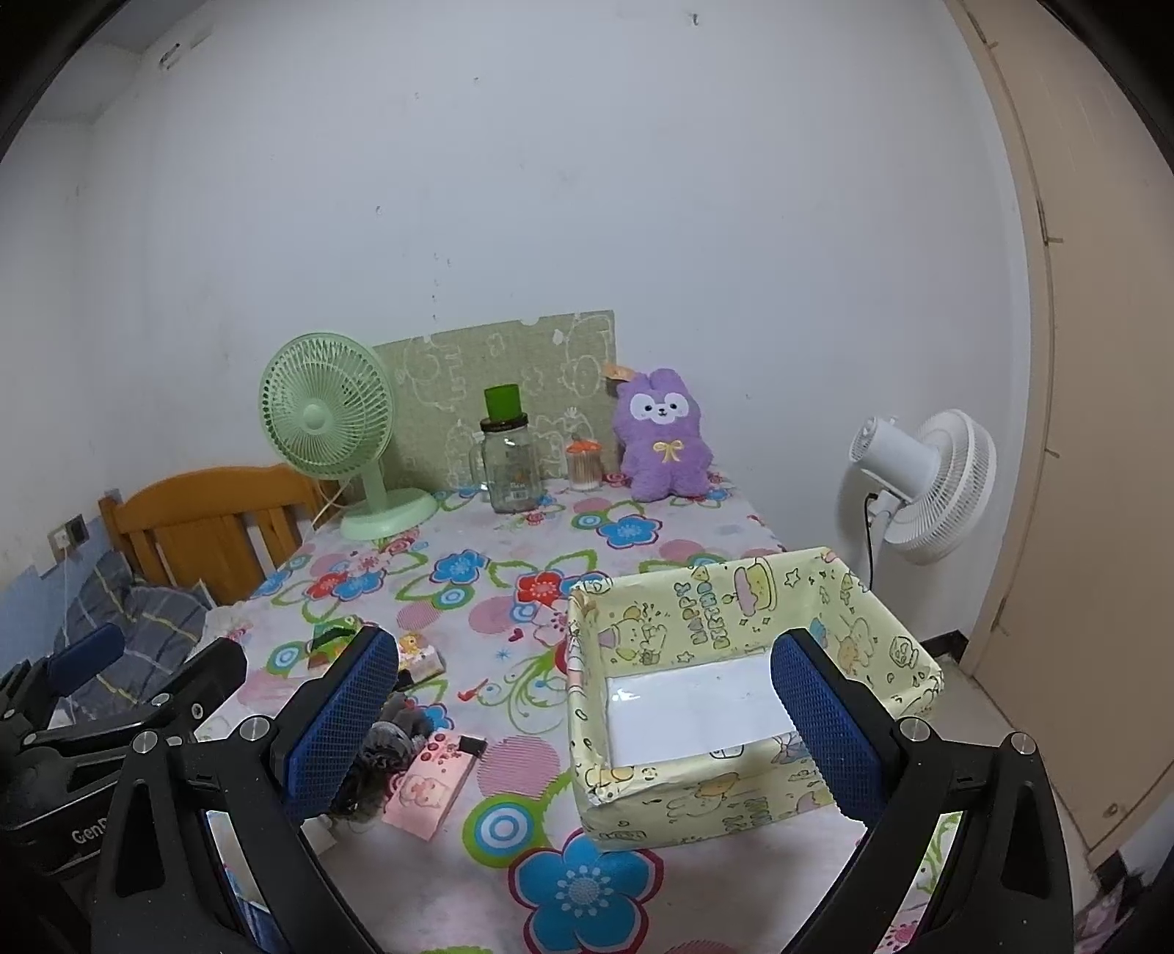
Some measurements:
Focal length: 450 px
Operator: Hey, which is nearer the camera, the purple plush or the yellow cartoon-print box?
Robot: yellow cartoon-print box
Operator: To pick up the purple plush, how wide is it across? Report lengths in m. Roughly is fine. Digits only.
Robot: 0.12
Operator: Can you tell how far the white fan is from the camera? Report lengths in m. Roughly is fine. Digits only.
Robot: 0.58
